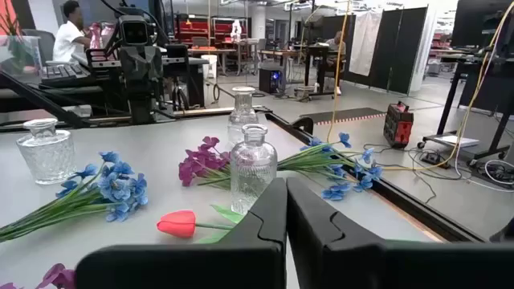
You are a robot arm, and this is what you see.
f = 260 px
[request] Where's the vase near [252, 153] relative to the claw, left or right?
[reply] Should be left.
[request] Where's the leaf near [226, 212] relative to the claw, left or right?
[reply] Should be left.
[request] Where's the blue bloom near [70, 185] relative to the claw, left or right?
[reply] Should be left.
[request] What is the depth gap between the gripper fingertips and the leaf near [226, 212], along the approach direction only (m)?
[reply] Close to 0.201 m.
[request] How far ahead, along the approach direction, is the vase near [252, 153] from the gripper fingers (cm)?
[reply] Around 20.7 cm to go.
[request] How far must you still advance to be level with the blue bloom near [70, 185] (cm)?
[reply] 22.3 cm forward.
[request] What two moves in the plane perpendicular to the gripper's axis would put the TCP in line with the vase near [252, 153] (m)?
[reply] You'd move 0.021 m left and 0.069 m down.
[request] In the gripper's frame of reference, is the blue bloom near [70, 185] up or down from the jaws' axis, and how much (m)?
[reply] Shift 0.123 m down.
